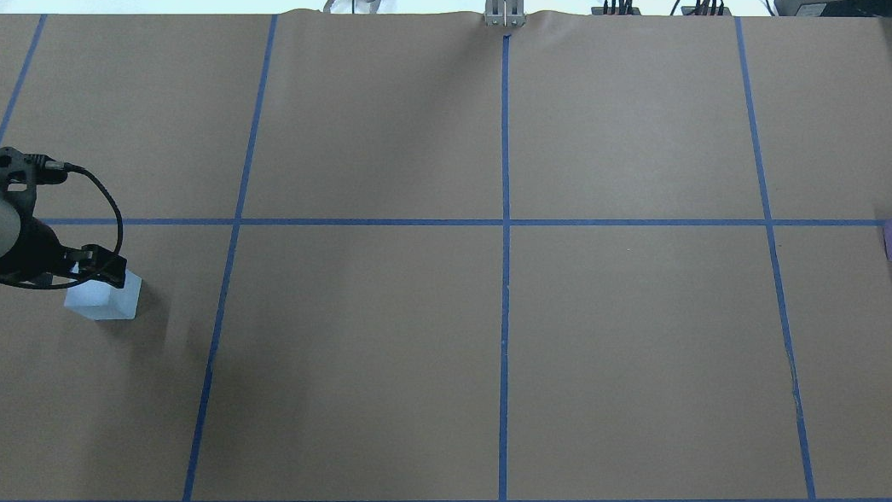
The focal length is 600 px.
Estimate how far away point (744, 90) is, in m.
0.991
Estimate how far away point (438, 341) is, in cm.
83.1
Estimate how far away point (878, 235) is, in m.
0.899
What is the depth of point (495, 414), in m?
0.795
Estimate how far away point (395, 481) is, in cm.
76.6
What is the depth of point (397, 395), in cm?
80.9
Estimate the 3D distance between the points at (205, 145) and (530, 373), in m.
0.625
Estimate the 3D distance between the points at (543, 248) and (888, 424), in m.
0.526
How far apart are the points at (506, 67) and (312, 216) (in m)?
0.408
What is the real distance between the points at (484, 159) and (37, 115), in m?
0.716
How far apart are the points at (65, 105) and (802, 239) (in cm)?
118.6
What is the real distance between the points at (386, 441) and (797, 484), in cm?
53.6
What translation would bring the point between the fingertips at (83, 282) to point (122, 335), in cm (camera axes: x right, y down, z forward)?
0.9, 7.3, 6.1
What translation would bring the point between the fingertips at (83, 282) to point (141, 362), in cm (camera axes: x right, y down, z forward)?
4.1, 10.9, 5.3
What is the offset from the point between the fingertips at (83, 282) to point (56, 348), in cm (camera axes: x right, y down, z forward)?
-7.9, 9.1, 5.7
